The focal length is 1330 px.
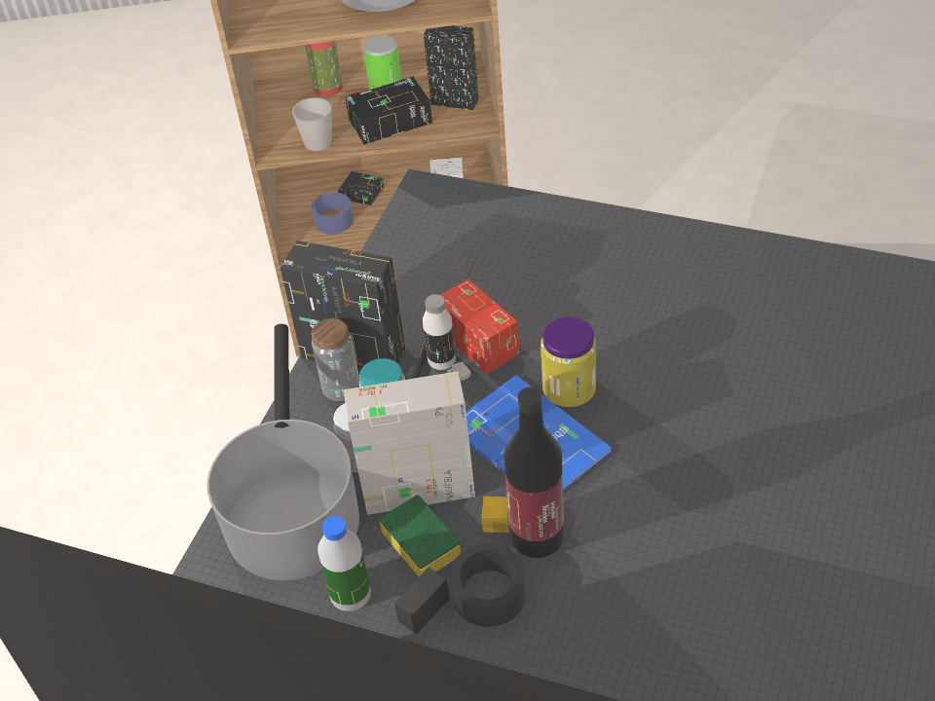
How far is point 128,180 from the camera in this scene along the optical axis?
3.708 metres

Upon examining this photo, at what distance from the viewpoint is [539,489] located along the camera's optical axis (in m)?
1.739

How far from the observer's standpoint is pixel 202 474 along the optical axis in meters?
2.976

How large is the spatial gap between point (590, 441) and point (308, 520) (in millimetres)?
431

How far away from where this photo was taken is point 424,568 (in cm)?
182.4

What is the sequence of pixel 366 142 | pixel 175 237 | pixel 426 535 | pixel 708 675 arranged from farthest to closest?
pixel 175 237 → pixel 366 142 → pixel 426 535 → pixel 708 675

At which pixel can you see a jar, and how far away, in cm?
(334, 358), 199.9 cm

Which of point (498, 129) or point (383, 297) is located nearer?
point (383, 297)

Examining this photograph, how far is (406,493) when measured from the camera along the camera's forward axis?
190.1 cm

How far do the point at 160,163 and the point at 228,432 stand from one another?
1.050 meters

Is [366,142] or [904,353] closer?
[904,353]

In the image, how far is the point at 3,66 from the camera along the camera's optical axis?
4.135 m

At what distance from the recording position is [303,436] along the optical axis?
1926 mm

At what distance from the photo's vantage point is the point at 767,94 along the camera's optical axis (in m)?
3.771

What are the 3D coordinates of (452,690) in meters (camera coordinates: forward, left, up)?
(1.227, 0.014, -0.314)

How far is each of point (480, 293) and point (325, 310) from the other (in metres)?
0.251

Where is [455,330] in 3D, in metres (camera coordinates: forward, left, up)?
(2.109, 0.019, 0.032)

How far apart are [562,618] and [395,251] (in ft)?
2.570
